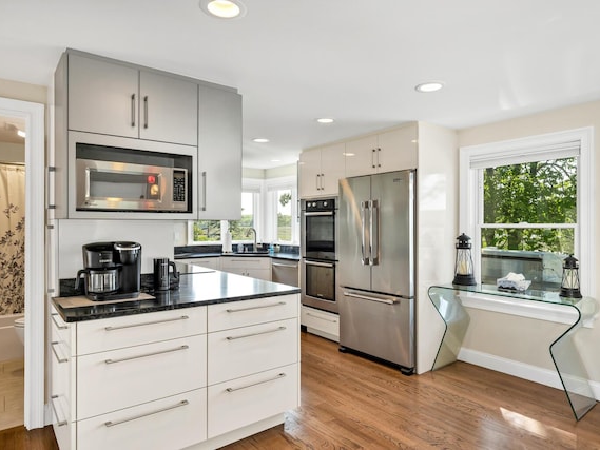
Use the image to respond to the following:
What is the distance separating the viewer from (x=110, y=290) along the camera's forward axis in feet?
7.53

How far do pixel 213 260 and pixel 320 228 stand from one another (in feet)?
5.46

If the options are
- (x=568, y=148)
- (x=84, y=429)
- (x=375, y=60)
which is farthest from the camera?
(x=568, y=148)

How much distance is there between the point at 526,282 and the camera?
3.22 metres

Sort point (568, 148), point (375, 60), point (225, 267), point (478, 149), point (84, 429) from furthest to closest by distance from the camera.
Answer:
point (225, 267) → point (478, 149) → point (568, 148) → point (375, 60) → point (84, 429)

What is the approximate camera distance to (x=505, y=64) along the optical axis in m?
2.32

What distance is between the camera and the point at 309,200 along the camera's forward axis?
4721mm

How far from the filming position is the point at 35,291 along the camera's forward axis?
2.64m

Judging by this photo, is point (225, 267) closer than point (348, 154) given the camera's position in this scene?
No

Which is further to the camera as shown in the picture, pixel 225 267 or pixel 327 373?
pixel 225 267

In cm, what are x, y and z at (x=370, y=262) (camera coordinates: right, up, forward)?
(68, -37, 382)

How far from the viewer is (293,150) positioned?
16.1 ft

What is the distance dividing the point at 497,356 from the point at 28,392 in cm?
372

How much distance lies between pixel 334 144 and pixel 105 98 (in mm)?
2605

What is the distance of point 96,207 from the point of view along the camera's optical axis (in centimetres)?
226

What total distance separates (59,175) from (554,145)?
3.63m

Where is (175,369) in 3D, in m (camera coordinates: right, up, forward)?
(-0.66, -0.77, 2.15)

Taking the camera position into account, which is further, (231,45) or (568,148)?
(568,148)

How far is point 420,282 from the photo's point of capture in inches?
139

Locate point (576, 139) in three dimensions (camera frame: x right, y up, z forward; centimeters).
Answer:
(220, 68, 312)

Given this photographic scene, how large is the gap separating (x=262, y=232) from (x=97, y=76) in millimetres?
4405

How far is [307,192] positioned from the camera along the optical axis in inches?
188

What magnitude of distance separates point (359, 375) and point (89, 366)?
90.7 inches
